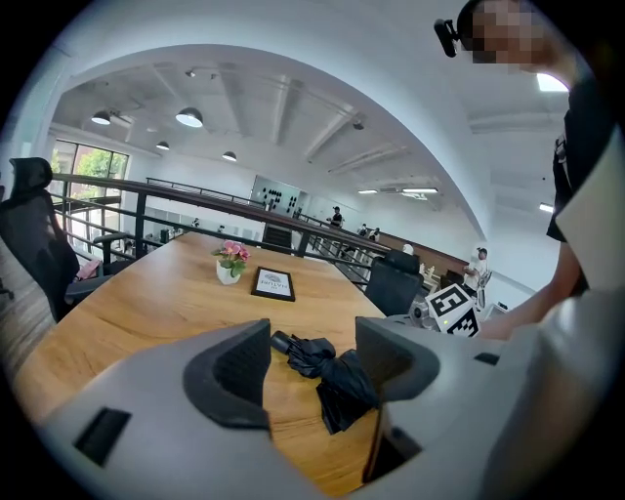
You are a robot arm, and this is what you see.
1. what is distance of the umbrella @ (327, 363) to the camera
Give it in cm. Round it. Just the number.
24
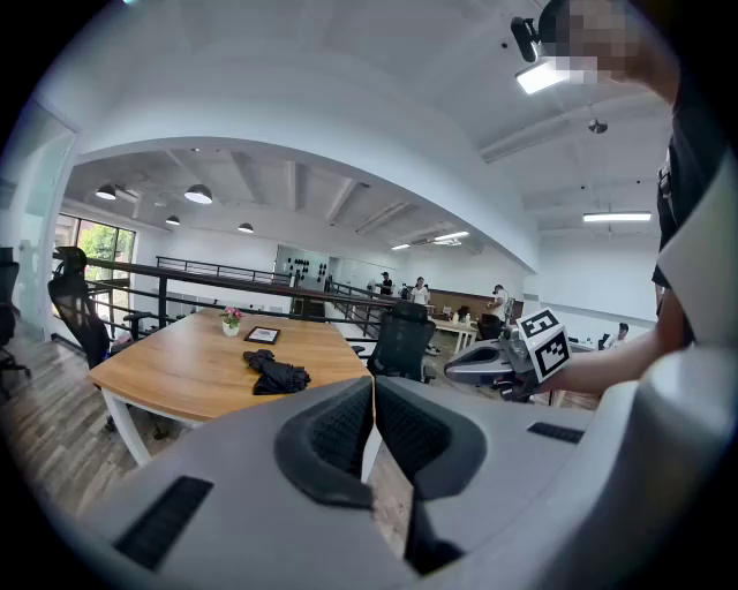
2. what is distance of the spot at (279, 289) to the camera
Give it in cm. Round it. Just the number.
129
